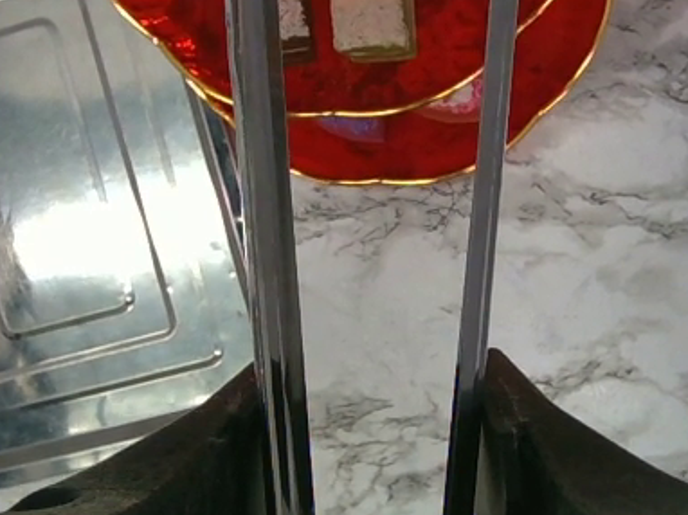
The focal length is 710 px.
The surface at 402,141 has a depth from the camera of 0.384 m.
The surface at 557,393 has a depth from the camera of 0.399 m.
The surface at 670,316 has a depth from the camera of 0.385 m.
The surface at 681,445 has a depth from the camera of 0.389 m.
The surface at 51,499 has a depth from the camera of 0.075 m.
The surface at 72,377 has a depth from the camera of 0.447 m.
